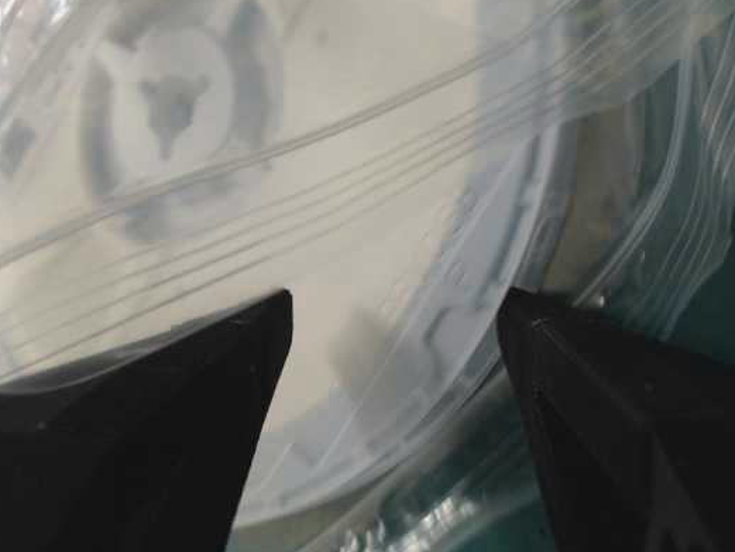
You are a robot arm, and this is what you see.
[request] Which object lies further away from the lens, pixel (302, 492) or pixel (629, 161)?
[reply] pixel (302, 492)
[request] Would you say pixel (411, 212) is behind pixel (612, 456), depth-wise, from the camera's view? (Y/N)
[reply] Y
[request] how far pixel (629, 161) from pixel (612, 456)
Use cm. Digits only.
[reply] 7.5
